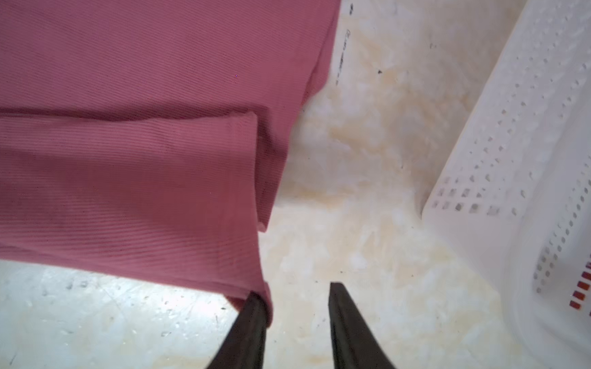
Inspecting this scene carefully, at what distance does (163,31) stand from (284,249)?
0.548 ft

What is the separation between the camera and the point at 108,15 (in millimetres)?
140

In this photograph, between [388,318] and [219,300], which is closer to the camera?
[219,300]

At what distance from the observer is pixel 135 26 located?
0.472 feet

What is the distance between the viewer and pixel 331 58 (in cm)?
17.6

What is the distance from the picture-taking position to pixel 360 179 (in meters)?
0.192

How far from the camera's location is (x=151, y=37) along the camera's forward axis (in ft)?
0.481

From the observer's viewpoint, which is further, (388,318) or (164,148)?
(388,318)

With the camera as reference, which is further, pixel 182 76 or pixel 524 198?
pixel 182 76

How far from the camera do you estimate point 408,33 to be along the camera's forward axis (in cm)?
18.8

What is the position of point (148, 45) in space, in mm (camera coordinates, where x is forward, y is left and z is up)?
(146, 96, 85)

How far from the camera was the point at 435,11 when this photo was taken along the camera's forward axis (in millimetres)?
192

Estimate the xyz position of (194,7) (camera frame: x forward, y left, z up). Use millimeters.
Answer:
(151, 68, 113)

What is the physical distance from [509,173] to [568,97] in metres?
0.045

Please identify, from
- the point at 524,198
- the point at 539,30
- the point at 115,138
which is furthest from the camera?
the point at 539,30

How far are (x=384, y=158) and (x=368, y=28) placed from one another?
0.101 metres

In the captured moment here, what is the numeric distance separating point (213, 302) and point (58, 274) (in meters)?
0.099

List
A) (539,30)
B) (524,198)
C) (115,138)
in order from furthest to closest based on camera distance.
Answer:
1. (539,30)
2. (115,138)
3. (524,198)

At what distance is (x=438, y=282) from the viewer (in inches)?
8.66

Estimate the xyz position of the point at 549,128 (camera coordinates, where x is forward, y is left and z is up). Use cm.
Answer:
(12.0, -13.7, 2.8)

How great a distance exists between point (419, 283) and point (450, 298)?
42 mm

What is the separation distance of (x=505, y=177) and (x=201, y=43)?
0.687ft

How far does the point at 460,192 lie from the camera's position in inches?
6.58
